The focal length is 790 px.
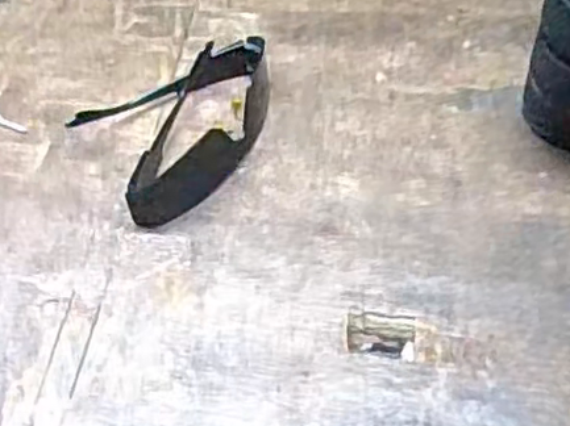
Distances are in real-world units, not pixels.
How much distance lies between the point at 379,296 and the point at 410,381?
0.051 metres

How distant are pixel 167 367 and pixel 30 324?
0.079 meters

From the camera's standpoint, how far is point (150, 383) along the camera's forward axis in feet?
1.248

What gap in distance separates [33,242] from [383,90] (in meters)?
0.234

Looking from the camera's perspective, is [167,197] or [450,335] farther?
[167,197]

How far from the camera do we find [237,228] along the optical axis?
44.1 cm

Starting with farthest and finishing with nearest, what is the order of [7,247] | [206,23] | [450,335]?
[206,23]
[7,247]
[450,335]

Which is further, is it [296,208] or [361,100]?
[361,100]

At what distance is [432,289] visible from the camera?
16.25 inches

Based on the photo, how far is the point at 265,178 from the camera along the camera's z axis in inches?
18.16

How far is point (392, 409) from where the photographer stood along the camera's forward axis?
36.8 cm

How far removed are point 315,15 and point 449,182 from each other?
6.57 inches

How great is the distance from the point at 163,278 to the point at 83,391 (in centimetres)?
7.6

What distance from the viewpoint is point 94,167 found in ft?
1.549

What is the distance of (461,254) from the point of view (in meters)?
0.427

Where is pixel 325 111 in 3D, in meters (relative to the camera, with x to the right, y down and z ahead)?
(0.024, -0.061, 0.499)

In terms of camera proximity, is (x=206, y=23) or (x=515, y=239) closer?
(x=515, y=239)

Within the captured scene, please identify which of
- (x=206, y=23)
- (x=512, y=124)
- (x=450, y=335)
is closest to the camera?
(x=450, y=335)

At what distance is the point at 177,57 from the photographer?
535mm

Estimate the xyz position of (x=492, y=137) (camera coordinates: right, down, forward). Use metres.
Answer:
(0.118, -0.042, 0.478)

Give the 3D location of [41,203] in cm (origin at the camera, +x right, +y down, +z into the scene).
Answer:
(-14.2, -0.6, 45.5)

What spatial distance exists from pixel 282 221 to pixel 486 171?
0.118 meters

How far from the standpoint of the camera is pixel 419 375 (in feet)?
1.244
